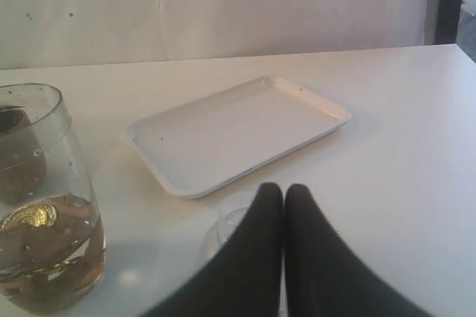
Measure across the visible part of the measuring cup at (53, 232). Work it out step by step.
Actual size ≈ 16.3 cm
Edges: (53, 87), (53, 313)
Size in the image = 313 - 87 = 226 px
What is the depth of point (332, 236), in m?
0.09
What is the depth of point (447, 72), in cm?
63.3
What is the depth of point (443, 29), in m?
0.74
